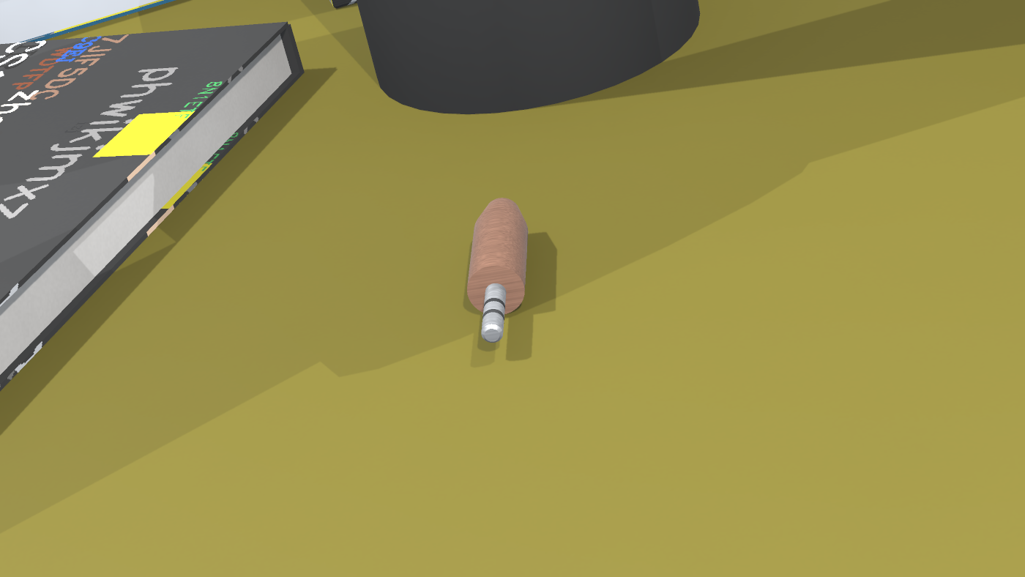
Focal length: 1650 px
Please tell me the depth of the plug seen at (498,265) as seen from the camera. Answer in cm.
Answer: 27.3cm
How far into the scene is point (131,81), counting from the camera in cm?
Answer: 37.4cm
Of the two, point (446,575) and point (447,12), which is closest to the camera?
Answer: Point (446,575)
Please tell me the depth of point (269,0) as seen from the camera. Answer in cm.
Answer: 44.7cm
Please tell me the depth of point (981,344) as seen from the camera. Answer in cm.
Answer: 24.2cm
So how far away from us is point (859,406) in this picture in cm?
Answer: 23.5cm
